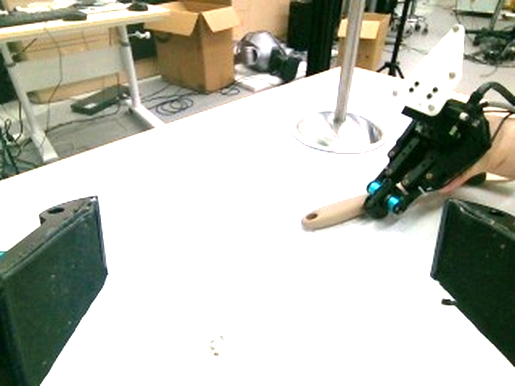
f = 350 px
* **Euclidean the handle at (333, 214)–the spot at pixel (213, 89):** 214.8 centimetres
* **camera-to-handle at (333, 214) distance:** 37.8 centimetres
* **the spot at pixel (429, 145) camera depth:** 36.6 centimetres
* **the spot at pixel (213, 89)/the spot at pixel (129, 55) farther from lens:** the spot at pixel (213, 89)
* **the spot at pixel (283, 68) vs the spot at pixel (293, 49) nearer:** the spot at pixel (283, 68)
